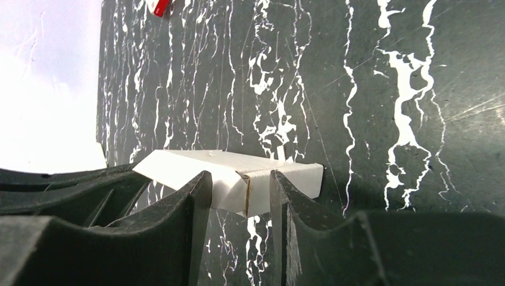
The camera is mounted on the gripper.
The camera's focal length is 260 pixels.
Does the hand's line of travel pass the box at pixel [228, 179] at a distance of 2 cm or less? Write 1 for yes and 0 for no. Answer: 1
